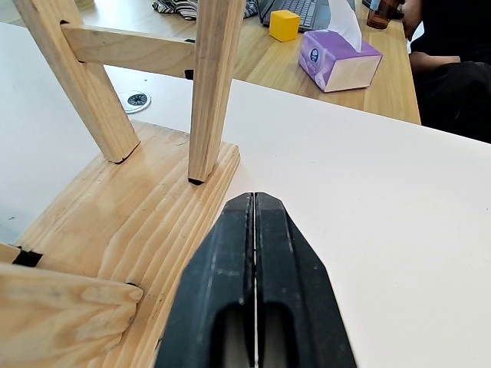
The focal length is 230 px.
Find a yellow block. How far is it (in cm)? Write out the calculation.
Position in the image: (284, 25)
Endpoints: (269, 24), (298, 27)
Apparent span = sqrt((298 - 269)**2 + (27 - 24)**2) = 29 px
True span ~ 6.8 cm
Distance from the camera = focal length * true span / apparent span = 230 * 6.8 / 29 = 53.9 cm
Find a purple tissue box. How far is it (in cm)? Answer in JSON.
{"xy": [337, 61], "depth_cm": 38.2}
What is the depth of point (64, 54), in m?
0.158
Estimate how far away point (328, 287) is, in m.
0.059
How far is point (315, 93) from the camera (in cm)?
42.2
